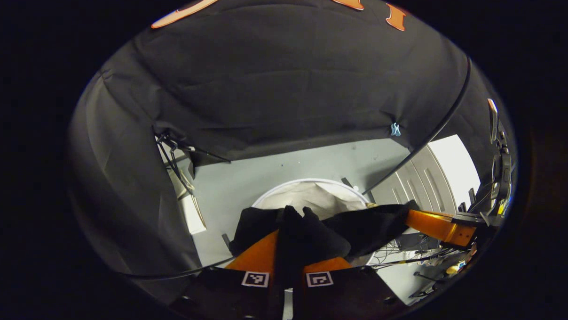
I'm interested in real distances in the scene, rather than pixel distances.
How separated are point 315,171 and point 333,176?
122 millimetres

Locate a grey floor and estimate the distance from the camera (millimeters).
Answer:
(280, 168), 971 millimeters

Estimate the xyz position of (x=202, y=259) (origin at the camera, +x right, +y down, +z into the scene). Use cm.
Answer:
(-50.5, 67.7, 62.0)

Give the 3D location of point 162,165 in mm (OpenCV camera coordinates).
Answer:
(-639, 22, 602)

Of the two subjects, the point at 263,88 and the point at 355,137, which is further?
the point at 355,137

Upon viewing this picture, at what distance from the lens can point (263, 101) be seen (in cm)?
62.6

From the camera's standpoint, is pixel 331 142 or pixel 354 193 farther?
pixel 331 142

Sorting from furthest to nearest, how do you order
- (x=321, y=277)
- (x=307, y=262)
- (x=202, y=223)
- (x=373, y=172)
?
1. (x=373, y=172)
2. (x=202, y=223)
3. (x=307, y=262)
4. (x=321, y=277)

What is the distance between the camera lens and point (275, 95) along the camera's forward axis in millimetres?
613

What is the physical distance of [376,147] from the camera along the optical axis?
99.4cm

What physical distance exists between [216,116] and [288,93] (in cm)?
35.0

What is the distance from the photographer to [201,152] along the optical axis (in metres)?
0.82

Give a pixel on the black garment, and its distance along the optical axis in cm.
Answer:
(312, 234), 11.4 cm

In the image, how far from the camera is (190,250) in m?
0.62

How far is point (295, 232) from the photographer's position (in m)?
0.12

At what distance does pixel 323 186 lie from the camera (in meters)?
0.43

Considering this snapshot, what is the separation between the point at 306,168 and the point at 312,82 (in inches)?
23.38

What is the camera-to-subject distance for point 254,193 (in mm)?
877

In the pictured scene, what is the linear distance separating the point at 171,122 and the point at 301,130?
2.380 ft
